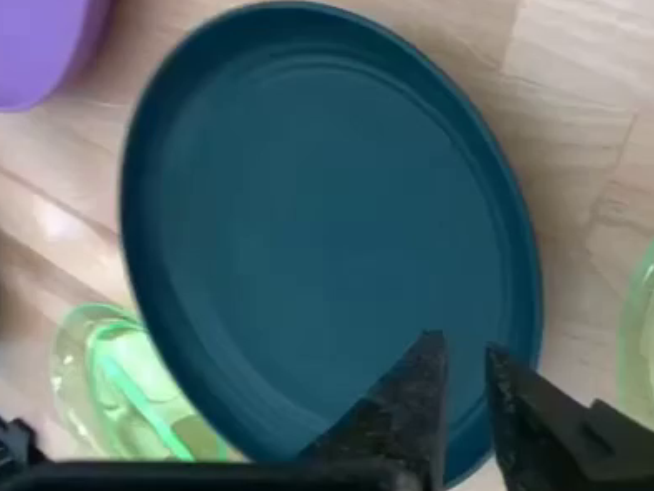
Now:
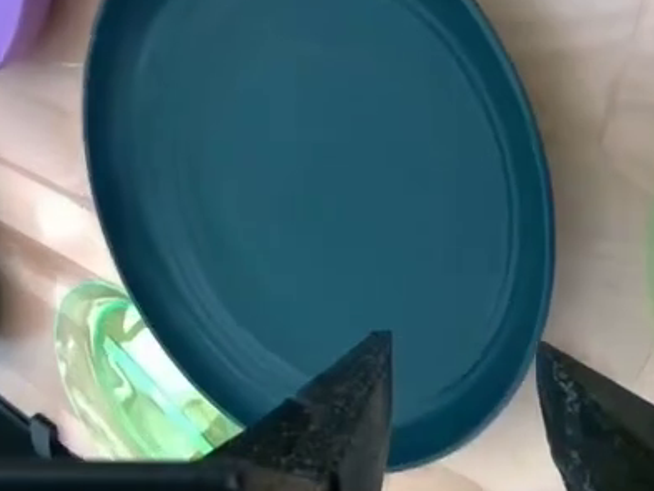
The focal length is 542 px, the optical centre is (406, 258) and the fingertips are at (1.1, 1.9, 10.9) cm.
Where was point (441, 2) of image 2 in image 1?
[454, 114]
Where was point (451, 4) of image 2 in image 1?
[461, 116]
